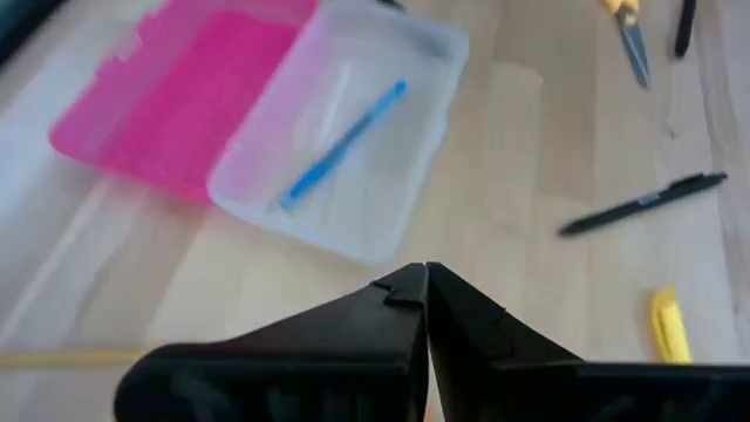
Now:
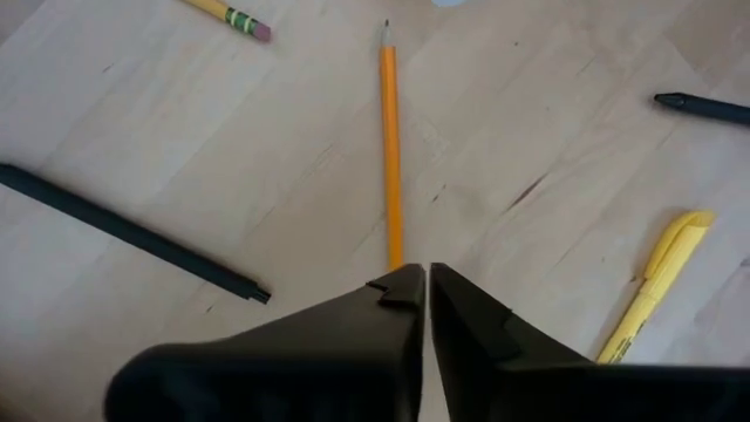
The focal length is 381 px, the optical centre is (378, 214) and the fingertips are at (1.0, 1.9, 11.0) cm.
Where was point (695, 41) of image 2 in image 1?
[557, 185]
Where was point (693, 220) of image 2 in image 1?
[662, 304]
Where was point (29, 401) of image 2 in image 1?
out of view
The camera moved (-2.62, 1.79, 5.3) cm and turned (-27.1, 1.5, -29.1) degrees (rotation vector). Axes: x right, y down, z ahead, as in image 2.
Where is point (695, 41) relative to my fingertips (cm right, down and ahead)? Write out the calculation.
Match in image 1: (557, 185)
Lens distortion: small
With the camera's turn undone = (557, 185) rotated by (27.1, -1.5, 29.1) degrees = (600, 97)
Disparity in x = 600 - 695 = -95 px
Pixels from centre = 600 - 378 = 222 px
Depth = (focal length * move right - pixels from centre * move ahead) / disparity = (381 * (-2.62) - 222 * 5.3) / (-95) = (-998.22 - 1176.6) / (-95) = -2174.82 / (-95) = 22.9 cm
Right of the camera ≈ 19.4 cm
Down from the camera ≈ -10.6 cm
From the fingertips = (right, down, depth) - fingertips = (19.4, -10.6, 22.9) - (1.0, 1.9, 11.0) = (18.4, -12.5, 11.9) cm
If I closed now, would that point be between the fingertips? no
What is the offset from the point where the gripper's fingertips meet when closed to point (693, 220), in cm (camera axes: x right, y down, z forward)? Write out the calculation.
Match in image 1: (662, 304)
Lens distortion: small
With the camera's turn undone = (662, 304) rotated by (27.1, -1.5, 29.1) degrees = (597, 243)
Disparity in x = 597 - 693 = -96 px
Pixels from centre = 597 - 378 = 219 px
Depth = (focal length * move right - pixels from centre * move ahead) / disparity = (381 * (-2.62) - 219 * 5.3) / (-96) = (-998.22 - 1160.7) / (-96) = -2158.92 / (-96) = 22.5 cm
Right of the camera ≈ 18.9 cm
Down from the camera ≈ 0.4 cm
From the fingertips = (right, down, depth) - fingertips = (18.9, 0.4, 22.5) - (1.0, 1.9, 11.0) = (17.9, -1.5, 11.5) cm
If I closed now, would that point be between the fingertips? no
